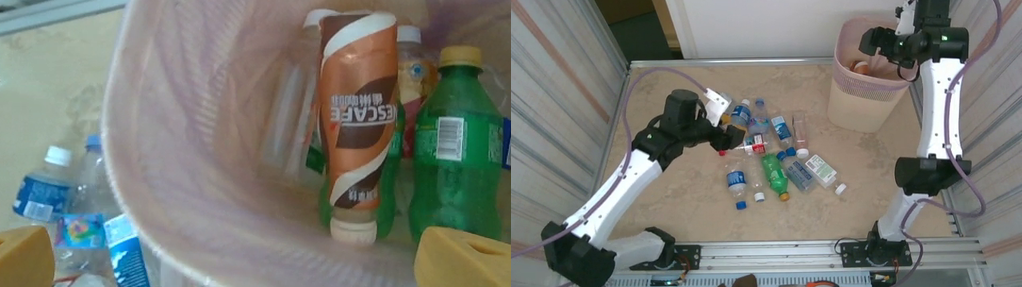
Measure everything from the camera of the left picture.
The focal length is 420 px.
The z-distance from the camera to the orange-and-white swirled bottle at x=358, y=121 is 27.9 cm.
The distance from the fingertips to the green bottle at x=457, y=162 is 26.8 cm.
The left/right displacement of the orange-and-white swirled bottle at x=358, y=121 relative to the tool tip is 8.2 cm to the right.
